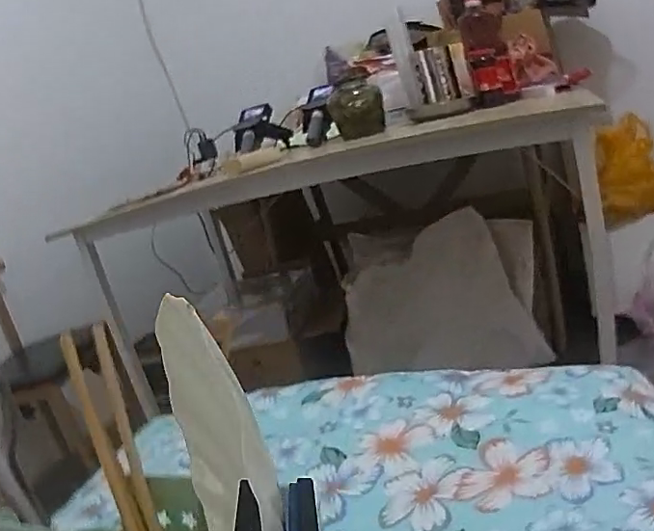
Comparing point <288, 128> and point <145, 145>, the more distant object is point <145, 145>.
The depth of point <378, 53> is 1.95 m.
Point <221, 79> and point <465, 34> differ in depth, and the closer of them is point <465, 34>.
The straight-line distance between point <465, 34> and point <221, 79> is 1.43 m.
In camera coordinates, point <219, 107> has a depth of 2.55 m.
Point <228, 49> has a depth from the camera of 2.45 m.
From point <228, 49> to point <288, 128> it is 1.06 m.
